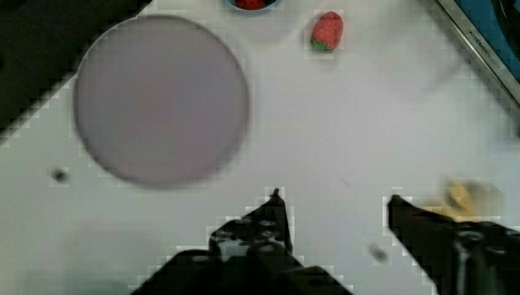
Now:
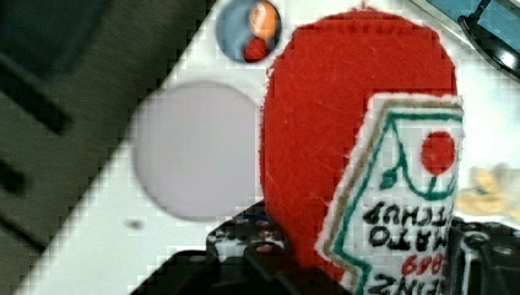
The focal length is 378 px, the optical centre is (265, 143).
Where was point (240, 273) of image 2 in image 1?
on the gripper
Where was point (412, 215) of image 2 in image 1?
moved
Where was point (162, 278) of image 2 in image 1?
on the gripper
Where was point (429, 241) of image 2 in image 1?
moved
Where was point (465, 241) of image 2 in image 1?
on the gripper
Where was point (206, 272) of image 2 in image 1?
on the gripper
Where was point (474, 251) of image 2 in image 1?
on the gripper
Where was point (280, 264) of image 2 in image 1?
on the gripper
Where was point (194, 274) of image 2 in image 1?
on the gripper
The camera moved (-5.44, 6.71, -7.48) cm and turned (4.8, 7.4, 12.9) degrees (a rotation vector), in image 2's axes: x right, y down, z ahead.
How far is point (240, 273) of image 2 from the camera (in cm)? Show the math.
Same point in image 1: it moves with the camera, so can't triangulate
Depth by eye ≈ 10.7 cm
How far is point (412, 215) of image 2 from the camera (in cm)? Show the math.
Same point in image 1: it moved, so can't triangulate
Depth by eye ≈ 11.4 cm
